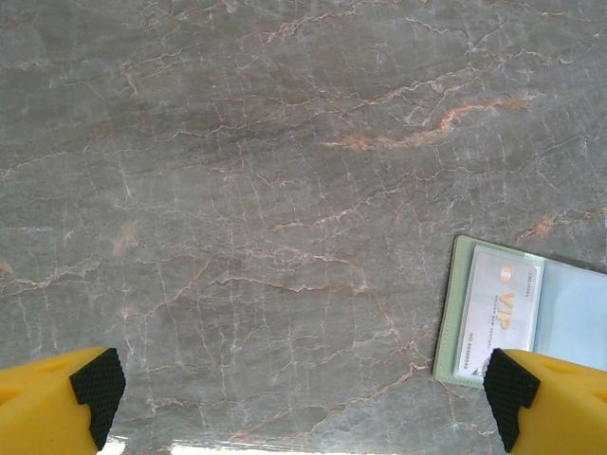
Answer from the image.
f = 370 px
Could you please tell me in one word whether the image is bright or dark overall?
Bright
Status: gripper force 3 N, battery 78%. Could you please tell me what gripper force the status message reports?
The reported gripper force is 3 N.
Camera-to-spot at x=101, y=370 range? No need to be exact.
9 cm
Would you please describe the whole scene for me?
The view shows a grey, stone-patterned surface with pale veins and a few orange-brown streaks. At the lower right lies an open, pale green card holder with a light-coloured card in a clear pocket. Yellow gripper fingers with black textured pads reach in from the two lower corners.
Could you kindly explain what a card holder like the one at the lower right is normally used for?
It is normally used to store and carry cards, keeping them protected and together.
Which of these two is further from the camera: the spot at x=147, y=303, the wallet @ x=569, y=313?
the wallet @ x=569, y=313
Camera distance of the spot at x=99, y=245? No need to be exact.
23 cm
